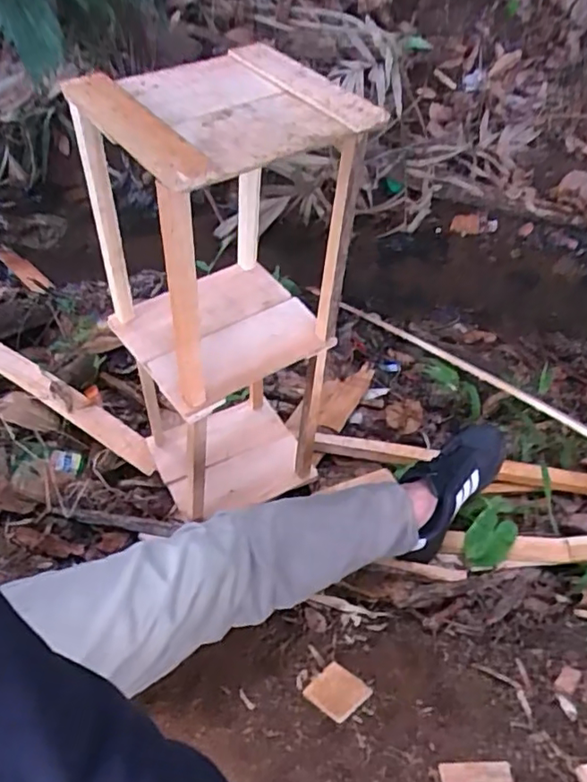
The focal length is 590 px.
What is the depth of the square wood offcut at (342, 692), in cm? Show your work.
Opposite edges: (315, 675), (357, 710)
Real size: about 6.3 cm
Size in the image = sqrt((357 - 315)^2 + (710 - 675)^2) = 55 px
Depth = focal length * real size / size in the image = 590 * 6.3 / 55 = 67.6 cm
